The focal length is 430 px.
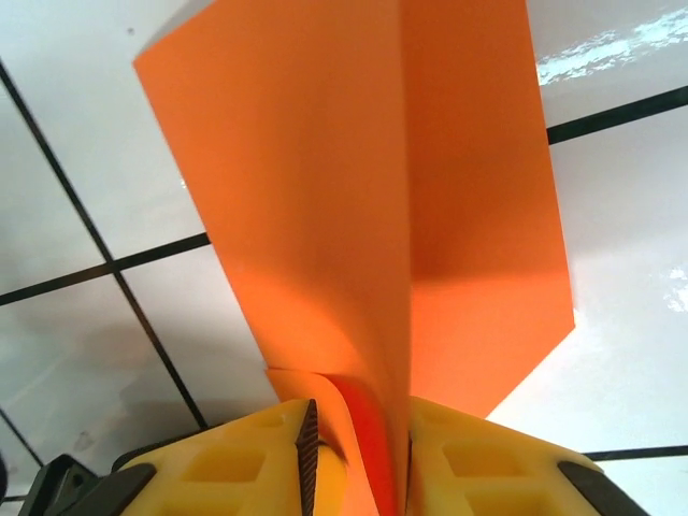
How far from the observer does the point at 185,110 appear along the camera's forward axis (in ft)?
0.37

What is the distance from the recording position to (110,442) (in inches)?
7.09

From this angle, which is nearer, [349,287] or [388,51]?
[388,51]

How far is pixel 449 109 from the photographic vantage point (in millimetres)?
97

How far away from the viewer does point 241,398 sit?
0.15 m

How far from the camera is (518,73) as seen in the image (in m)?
0.09

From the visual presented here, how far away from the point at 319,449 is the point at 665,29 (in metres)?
0.14

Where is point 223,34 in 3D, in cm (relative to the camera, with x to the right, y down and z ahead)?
(-2.9, -5.5, 10.2)

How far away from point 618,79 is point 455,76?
0.03m

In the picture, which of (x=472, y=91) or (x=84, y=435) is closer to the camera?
(x=472, y=91)

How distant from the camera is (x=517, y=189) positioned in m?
0.10

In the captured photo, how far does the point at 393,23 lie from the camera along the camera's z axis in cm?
9.3

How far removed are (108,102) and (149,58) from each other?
0.062ft

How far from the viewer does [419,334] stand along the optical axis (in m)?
0.12

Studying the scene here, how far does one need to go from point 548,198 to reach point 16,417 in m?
0.23

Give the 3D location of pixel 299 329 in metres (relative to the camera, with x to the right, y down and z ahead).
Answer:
(-0.013, 0.020, 0.130)

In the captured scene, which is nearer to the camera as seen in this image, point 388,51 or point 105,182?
point 388,51

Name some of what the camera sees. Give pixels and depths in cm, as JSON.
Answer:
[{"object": "paper", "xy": [354, 194], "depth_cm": 10.8}]
